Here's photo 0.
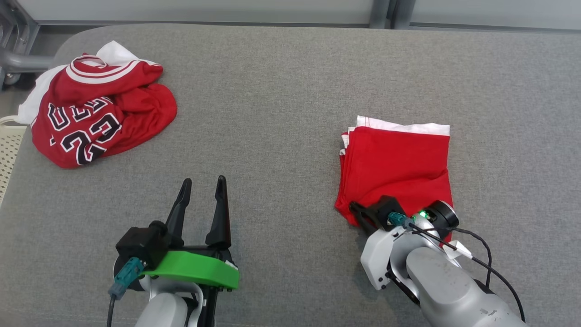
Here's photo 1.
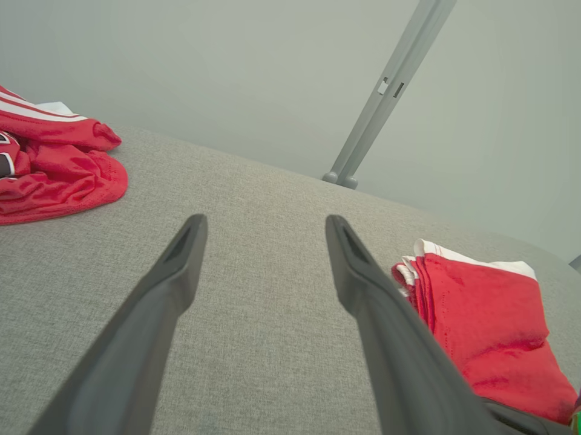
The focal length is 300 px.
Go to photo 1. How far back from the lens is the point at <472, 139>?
76.3 cm
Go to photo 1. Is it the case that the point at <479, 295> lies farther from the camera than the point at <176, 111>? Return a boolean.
False
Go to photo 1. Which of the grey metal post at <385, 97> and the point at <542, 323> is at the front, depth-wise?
The point at <542, 323>
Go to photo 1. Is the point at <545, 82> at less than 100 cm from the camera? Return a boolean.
True
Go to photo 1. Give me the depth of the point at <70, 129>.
26.4 cm
